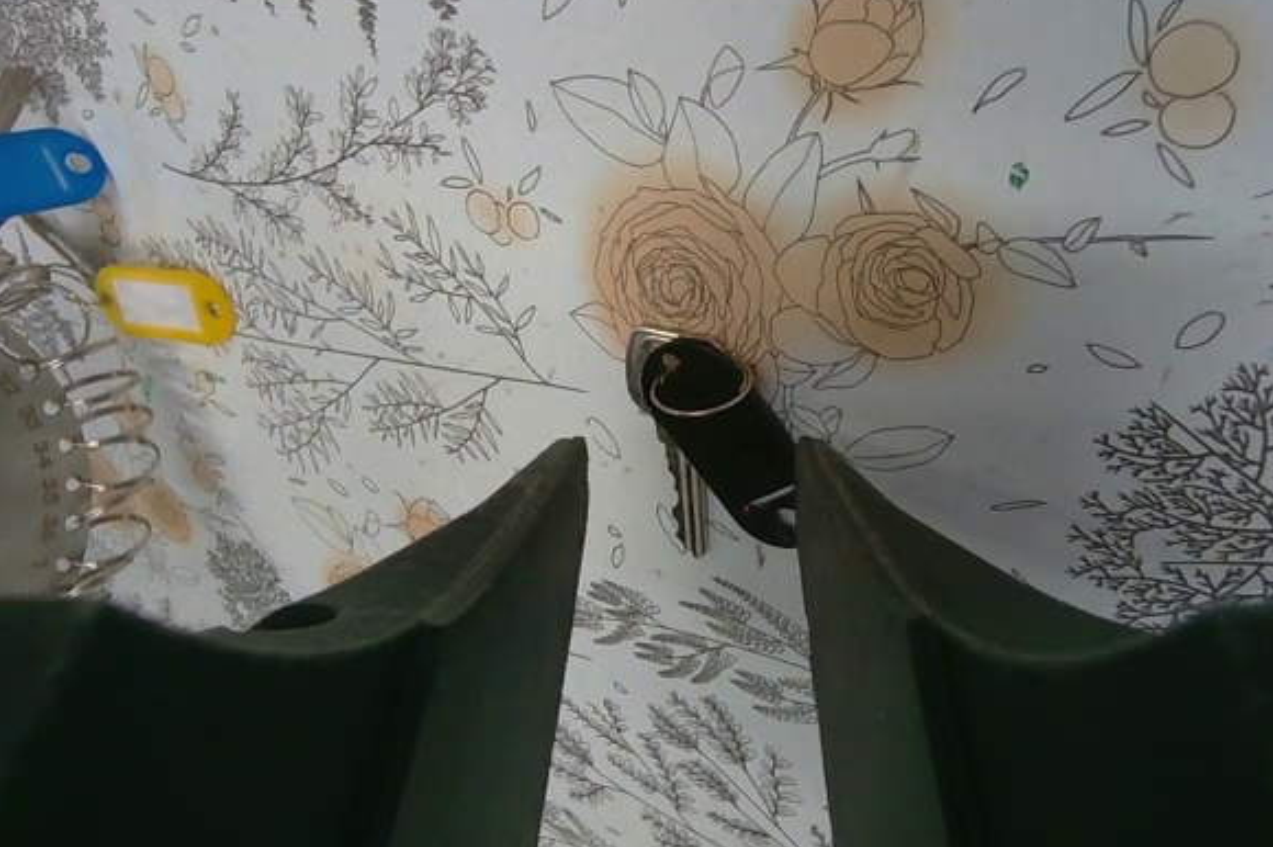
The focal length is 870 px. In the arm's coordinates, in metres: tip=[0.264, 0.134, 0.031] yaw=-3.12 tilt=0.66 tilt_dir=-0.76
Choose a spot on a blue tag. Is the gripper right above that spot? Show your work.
Blue tag: pixel (44, 167)
Where the gripper would land: (727, 421)
Offset right in the picture ≈ -0.194 m
Offset up in the picture ≈ 0.030 m
Picture right, in the arm's axes = (cos(yaw), sin(yaw)) = (cos(-3.12), sin(-3.12)) = (-1.000, -0.022)
Picture up, in the arm's axes = (-sin(yaw), cos(yaw)) = (0.022, -1.000)
Move = offset right · picture right + offset up · picture up = -0.194 · (-1.000, -0.022) + 0.030 · (0.022, -1.000) = (0.195, -0.026) m
Target = tip + move = (0.264, 0.134) + (0.195, -0.026) = (0.459, 0.108) m
Distance to move = √(0.195² + (-0.026)²) = 0.197 m
Lined up (within 0.02 m)? 0.197 ≥ 0.02, so no
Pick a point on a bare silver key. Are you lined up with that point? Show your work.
Bare silver key: pixel (692, 497)
Where the gripper would land: (727, 421)
Offset right in the picture ≈ -0.012 m
Offset up in the picture ≈ -0.025 m
Picture right, in the arm's axes = (cos(yaw), sin(yaw)) = (cos(-3.12), sin(-3.12)) = (-1.000, -0.022)
Picture up, in the arm's axes = (-sin(yaw), cos(yaw)) = (0.022, -1.000)
Move = offset right · picture right + offset up · picture up = -0.012 · (-1.000, -0.022) + (-0.025) · (0.022, -1.000) = (0.011, 0.025) m
Target = tip + move = (0.264, 0.134) + (0.011, 0.025) = (0.275, 0.159) m
Distance to move = √(0.011² + 0.025²) = 0.027 m
Lined up (within 0.02 m)? 0.027 ≥ 0.02, so no
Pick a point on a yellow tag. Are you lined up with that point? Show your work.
Yellow tag: pixel (152, 303)
Where the gripper would land: (727, 421)
Offset right in the picture ≈ -0.192 m
Offset up in the picture ≈ -0.013 m (measured in the arm's xy plane; from this camera angle, the point appears above the landing spot)
Picture right, in the arm's axes = (cos(yaw), sin(yaw)) = (cos(-3.12), sin(-3.12)) = (-1.000, -0.022)
Picture up, in the arm's axes = (-sin(yaw), cos(yaw)) = (0.022, -1.000)
Move = offset right · picture right + offset up · picture up = -0.192 · (-1.000, -0.022) + (-0.013) · (0.022, -1.000) = (0.192, 0.017) m
Target = tip + move = (0.264, 0.134) + (0.192, 0.017) = (0.456, 0.151) m
Distance to move = √(0.192² + 0.017²) = 0.193 m
Lined up (within 0.02 m)? 0.193 ≥ 0.02, so no
